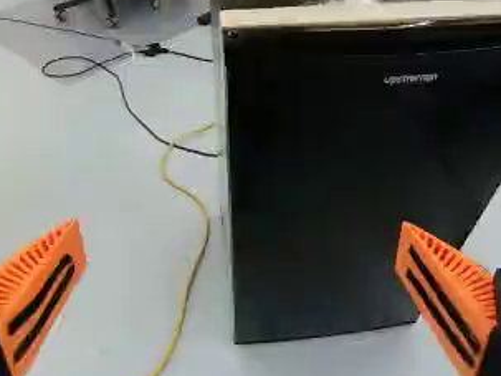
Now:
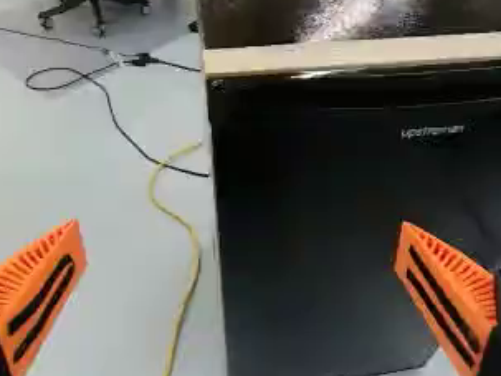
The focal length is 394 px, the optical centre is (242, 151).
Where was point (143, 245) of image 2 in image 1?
[155, 216]
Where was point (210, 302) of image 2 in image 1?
[219, 263]
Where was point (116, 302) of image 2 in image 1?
[131, 265]
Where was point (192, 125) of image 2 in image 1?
[202, 109]
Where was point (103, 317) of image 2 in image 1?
[119, 277]
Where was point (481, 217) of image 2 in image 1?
[459, 166]
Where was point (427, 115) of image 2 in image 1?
[405, 64]
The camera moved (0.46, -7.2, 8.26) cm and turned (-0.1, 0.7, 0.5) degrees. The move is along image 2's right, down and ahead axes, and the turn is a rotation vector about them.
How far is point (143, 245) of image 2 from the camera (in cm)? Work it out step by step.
Match in image 1: (155, 216)
Lens distortion: small
Corrected for the turn = (155, 216) rotated by (0.1, -0.7, -0.5) degrees = (151, 216)
Parallax in y = 216 - 245 = -29 px
Pixels from centre = 216 - 151 = 65 px
Depth = (focal length * move down - pixels from centre * move ahead) / parallax = (394 * (-7.2) - 65 * 8.26) / (-29) = (-2836.8 - 536.9) / (-29) = -3373.7 / (-29) = 116.3 cm
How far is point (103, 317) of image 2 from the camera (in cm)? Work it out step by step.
Match in image 1: (119, 277)
Lens distortion: small
Corrected for the turn = (119, 277) rotated by (0.1, -0.7, -0.5) degrees = (115, 278)
Parallax in y = 278 - 317 = -39 px
Pixels from centre = 278 - 151 = 127 px
Depth = (focal length * move down - pixels from centre * move ahead) / parallax = (394 * (-7.2) - 127 * 8.26) / (-39) = (-2836.8 - 1049.02) / (-39) = -3885.82 / (-39) = 99.6 cm
